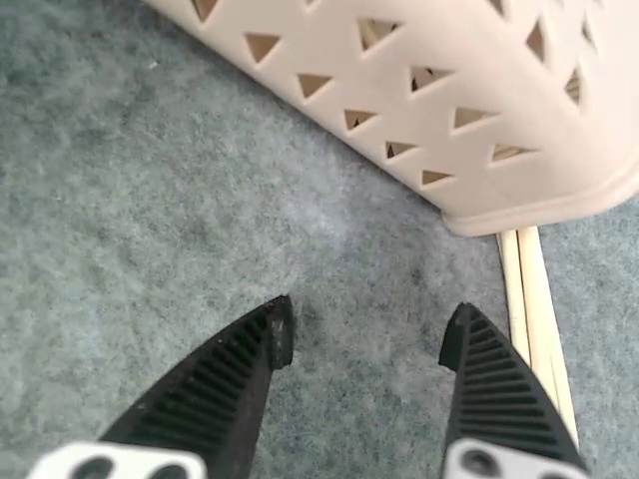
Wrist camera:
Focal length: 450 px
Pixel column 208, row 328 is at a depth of 0.142 meters.
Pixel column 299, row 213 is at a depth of 0.157 meters.
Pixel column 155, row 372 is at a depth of 0.135 meters.
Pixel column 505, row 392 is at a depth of 0.095 meters.
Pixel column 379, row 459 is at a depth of 0.149 meters.
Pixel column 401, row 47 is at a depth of 0.101 meters.
